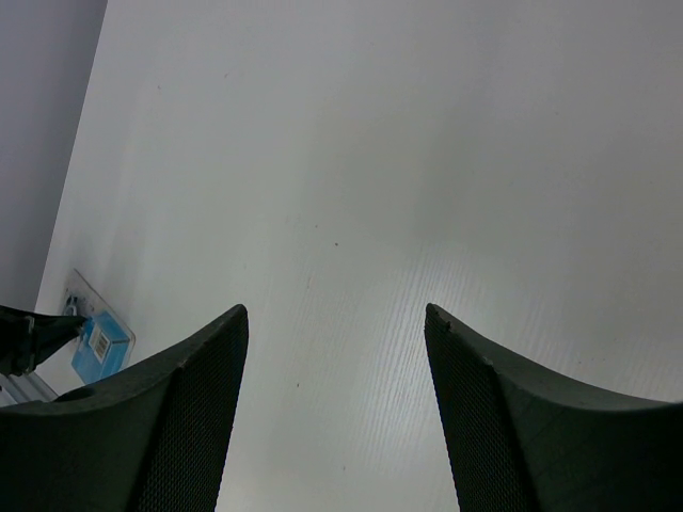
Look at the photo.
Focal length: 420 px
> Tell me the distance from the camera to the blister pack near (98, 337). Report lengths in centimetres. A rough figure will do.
~56 cm
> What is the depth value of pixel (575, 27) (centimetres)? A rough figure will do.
~29 cm
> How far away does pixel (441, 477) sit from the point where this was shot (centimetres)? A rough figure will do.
~32 cm
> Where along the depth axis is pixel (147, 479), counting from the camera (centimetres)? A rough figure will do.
~7 cm
